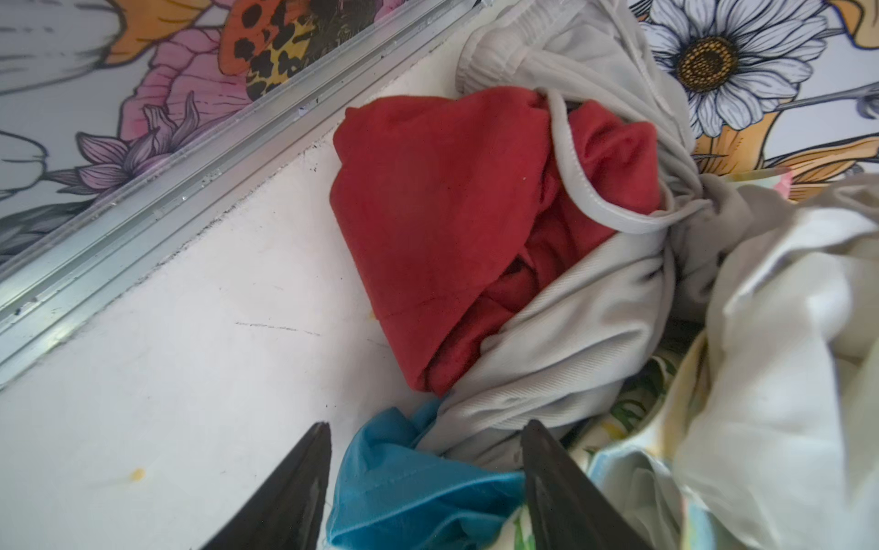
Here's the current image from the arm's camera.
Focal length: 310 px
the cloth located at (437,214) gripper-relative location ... right by 0.5 cm, up by 4.7 cm, forward by 6.4 cm
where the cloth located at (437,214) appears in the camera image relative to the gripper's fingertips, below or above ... above
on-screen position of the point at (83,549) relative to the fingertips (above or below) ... below
